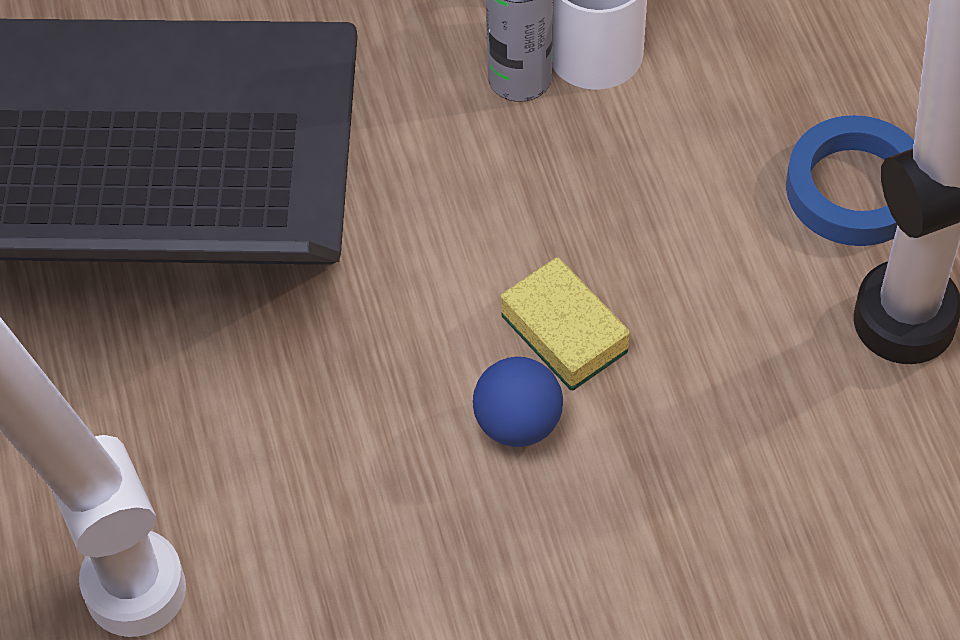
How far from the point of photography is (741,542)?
1.57m

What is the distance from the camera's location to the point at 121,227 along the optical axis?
1713 millimetres

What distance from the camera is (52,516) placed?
1.59 m

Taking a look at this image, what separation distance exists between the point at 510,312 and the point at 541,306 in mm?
26

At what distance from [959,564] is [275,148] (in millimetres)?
628

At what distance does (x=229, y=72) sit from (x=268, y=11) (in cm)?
8.0

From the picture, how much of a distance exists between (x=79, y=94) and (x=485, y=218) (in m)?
0.35

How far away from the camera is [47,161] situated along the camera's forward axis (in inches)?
68.78

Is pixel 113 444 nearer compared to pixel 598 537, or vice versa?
pixel 113 444

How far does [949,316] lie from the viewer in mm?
1626

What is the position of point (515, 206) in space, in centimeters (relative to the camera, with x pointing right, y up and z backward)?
(2.8, 9.1, -173.0)

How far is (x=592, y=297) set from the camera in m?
1.65

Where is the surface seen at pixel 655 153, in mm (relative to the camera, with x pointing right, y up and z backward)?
(142, 135, -1754)

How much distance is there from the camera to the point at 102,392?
5.407 ft

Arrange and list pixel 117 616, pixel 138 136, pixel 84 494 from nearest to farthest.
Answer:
pixel 84 494, pixel 117 616, pixel 138 136

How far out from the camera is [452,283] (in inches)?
66.65

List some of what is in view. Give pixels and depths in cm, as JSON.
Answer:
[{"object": "ball", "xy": [517, 401], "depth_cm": 156.4}]

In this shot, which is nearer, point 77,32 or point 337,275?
point 337,275
